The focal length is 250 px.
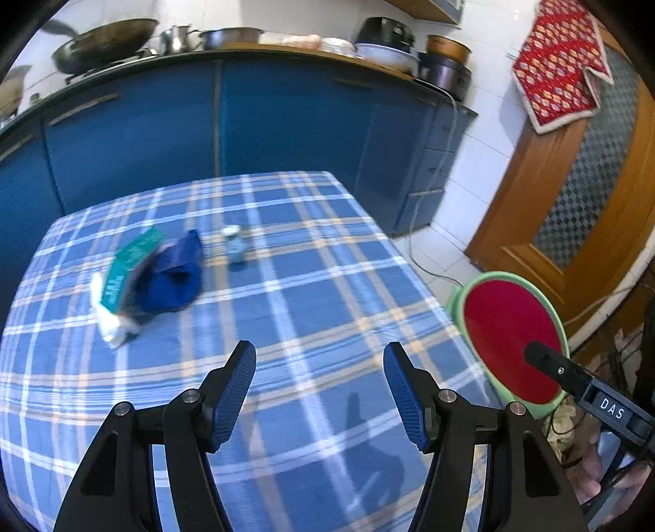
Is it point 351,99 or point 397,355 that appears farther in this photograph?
point 351,99

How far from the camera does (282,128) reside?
0.531 meters

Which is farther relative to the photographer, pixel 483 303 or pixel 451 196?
pixel 451 196

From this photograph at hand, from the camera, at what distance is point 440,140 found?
0.943m

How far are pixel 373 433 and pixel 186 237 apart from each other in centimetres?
24.2

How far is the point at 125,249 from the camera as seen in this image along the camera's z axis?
154 mm

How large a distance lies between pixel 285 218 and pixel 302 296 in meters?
0.131

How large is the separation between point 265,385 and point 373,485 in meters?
0.109

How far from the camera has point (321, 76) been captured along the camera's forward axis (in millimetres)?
474

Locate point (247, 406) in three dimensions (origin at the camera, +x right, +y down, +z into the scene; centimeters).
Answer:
(-5.3, 9.1, 15.9)

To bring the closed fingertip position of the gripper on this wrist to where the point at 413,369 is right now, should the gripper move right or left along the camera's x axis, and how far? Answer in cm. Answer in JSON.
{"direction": "right", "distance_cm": 3.7}

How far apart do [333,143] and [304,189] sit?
1.218 ft

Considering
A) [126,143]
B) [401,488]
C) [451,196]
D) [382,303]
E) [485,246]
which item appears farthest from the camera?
[451,196]

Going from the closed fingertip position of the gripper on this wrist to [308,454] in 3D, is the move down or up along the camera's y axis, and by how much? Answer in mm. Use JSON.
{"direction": "down", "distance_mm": 83}

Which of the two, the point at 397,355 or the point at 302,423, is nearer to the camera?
the point at 397,355

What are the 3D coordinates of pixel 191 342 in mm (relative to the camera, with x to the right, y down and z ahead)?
(-109, 52, 186)

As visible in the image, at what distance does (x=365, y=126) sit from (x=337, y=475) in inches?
32.43

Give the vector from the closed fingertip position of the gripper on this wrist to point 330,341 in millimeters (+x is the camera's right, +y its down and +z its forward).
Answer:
(8, 17, 77)

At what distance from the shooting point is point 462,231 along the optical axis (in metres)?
1.320

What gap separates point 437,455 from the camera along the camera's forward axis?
0.051 meters

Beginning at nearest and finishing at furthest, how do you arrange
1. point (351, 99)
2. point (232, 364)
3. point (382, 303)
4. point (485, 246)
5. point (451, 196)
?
point (232, 364) → point (382, 303) → point (351, 99) → point (485, 246) → point (451, 196)

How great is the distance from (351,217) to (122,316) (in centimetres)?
30.2

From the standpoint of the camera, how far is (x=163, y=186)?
448 mm

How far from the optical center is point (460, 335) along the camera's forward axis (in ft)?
0.739

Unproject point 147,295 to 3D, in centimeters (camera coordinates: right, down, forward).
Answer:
(-15.3, 1.4, 18.3)

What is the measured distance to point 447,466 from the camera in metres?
0.045

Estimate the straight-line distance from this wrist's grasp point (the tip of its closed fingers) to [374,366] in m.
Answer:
0.086
